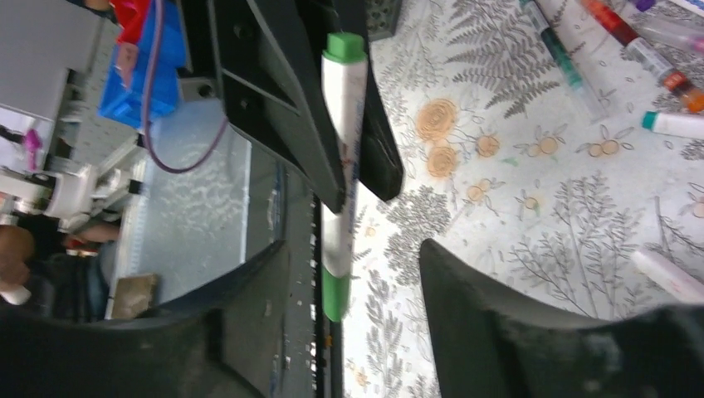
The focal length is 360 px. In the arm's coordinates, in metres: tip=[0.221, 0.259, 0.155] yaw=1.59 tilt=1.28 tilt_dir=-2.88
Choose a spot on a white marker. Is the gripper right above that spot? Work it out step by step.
White marker: at (345, 60)
Where the gripper would land: (353, 247)
Offset right in the picture ~ 0.035 m (measured parallel to the ground, though from here the point appears left of the landing spot)
Offset up in the picture ~ 0.047 m
Picture right, in the arm's axes = (cos(yaw), sin(yaw)) = (cos(1.59), sin(1.59)) = (-0.019, 1.000)
Picture up, in the arm's axes = (-sin(yaw), cos(yaw)) = (-1.000, -0.019)
Move = offset right * picture right + offset up * picture up = 0.035 * (-0.019, 1.000) + 0.047 * (-1.000, -0.019) = (-0.048, 0.034) m
Target = tip + move = (0.221, 0.259) + (-0.048, 0.034) = (0.173, 0.293) m
Length of the move = sqrt((-0.048)**2 + 0.034**2) = 0.059 m
Lined up (within 0.02 m)? 0.059 >= 0.02, so no
